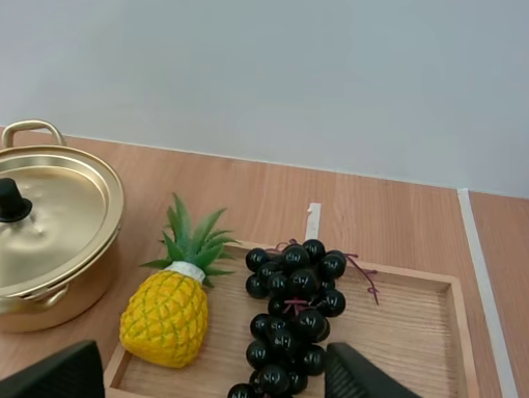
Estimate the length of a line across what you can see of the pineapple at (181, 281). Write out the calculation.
Actual size ≈ 12.6 cm
Edges: (149, 361), (208, 215)
Size in pixels = √((208 - 149)² + (361 - 215)²) = 157 px
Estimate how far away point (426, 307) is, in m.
0.345
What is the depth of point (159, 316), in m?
0.267
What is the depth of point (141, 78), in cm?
42.6
